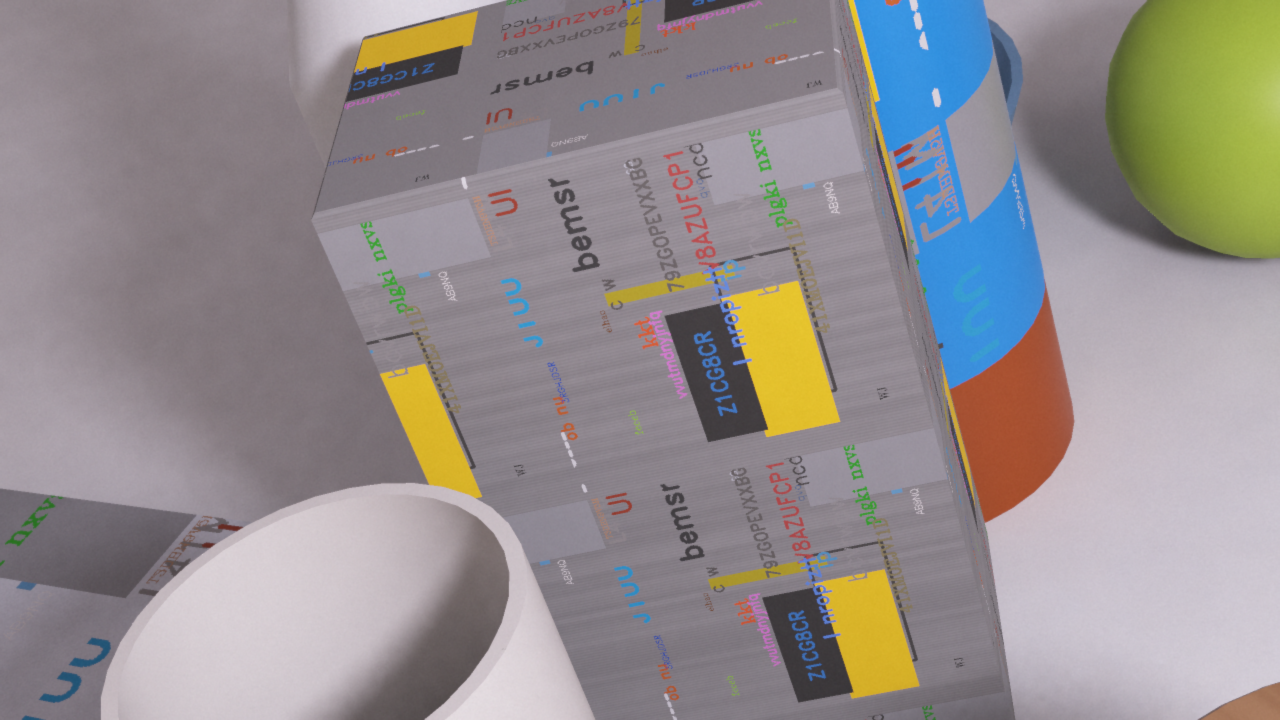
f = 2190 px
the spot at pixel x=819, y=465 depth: 16.0 inches
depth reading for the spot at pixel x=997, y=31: 24.0 inches
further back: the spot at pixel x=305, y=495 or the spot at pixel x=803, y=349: the spot at pixel x=305, y=495
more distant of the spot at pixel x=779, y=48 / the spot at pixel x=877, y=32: the spot at pixel x=877, y=32
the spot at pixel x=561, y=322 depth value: 15.3 inches
